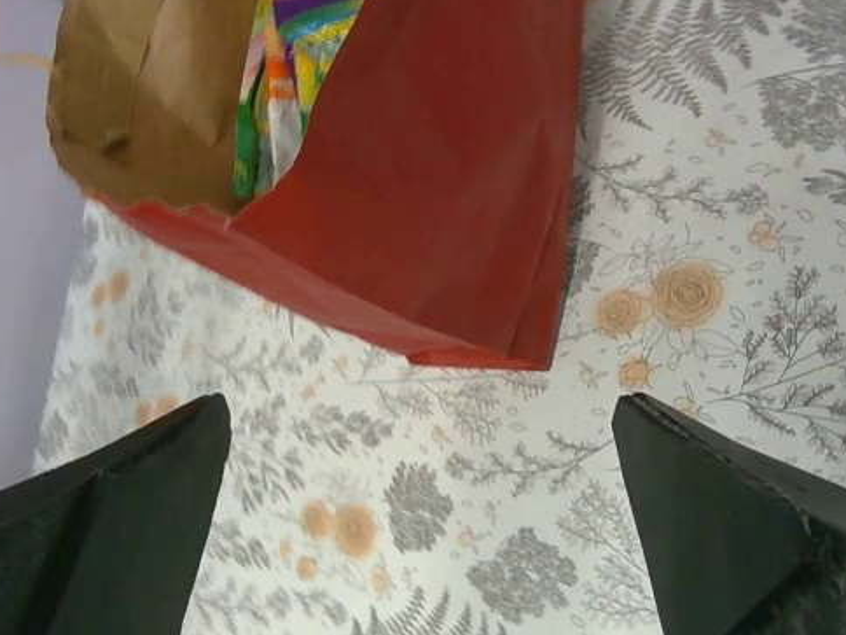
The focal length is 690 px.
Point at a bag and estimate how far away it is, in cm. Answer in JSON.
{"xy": [409, 235], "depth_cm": 29.4}
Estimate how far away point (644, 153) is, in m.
0.427
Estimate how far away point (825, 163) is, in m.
0.366
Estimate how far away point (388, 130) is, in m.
0.263
